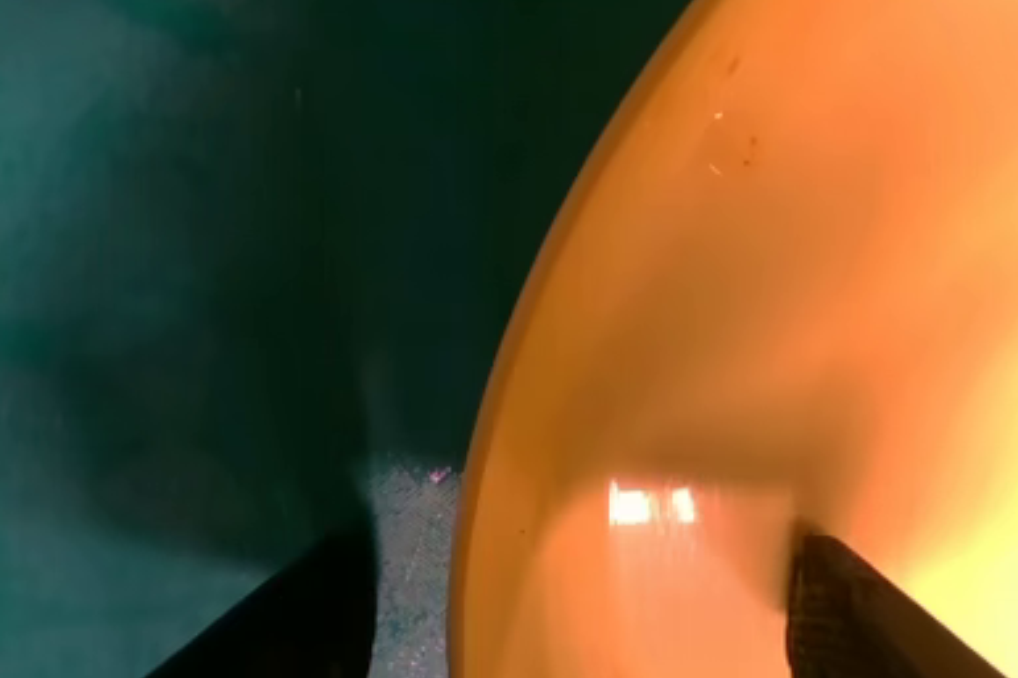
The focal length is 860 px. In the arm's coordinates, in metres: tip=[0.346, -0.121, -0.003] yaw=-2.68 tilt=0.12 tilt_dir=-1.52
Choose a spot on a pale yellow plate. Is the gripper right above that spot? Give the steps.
Pale yellow plate: pixel (974, 299)
Spot straight below the gripper: (573, 577)
Error right in the image ≈ 0.041 m
Error up in the image ≈ 0.033 m
Image right, in the arm's axes = (cos(yaw), sin(yaw)) = (cos(-2.68), sin(-2.68)) = (-0.895, -0.445)
Image up, in the arm's axes = (-sin(yaw), cos(yaw)) = (0.445, -0.895)
Move = error right · image right + error up · image up = 0.041 · (-0.895, -0.445) + 0.033 · (0.445, -0.895) = (-0.022, -0.048) m
Goal = tip + move = (0.346, -0.121) + (-0.022, -0.048) = (0.324, -0.169) m
Distance to move = √((-0.022)² + (-0.048)²) = 0.053 m
Lined up (within 0.02 m)? 0.053 ≥ 0.02, so no
